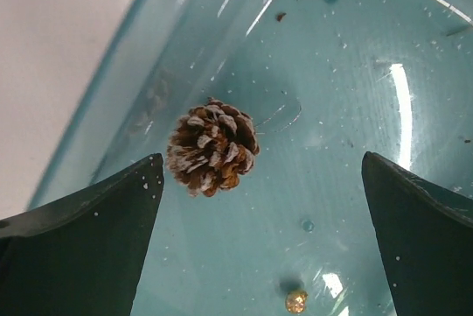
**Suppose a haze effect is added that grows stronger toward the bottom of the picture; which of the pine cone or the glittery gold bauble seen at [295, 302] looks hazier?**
the glittery gold bauble

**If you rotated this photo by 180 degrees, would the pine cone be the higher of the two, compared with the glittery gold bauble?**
no

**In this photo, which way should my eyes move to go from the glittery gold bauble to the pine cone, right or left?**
left

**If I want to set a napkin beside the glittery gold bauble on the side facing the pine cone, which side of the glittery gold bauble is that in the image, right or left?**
left

